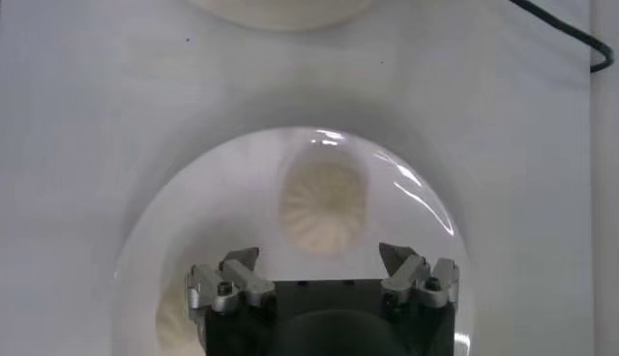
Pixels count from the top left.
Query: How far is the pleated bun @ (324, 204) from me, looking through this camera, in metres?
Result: 0.275 metres
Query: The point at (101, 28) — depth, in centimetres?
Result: 29.1 centimetres
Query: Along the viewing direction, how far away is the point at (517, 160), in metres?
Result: 0.341 metres
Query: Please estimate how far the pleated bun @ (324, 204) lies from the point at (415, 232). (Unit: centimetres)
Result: 9.9 centimetres
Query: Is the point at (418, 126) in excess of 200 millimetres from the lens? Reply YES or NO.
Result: YES
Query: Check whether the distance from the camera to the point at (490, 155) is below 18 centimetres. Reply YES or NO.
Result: NO
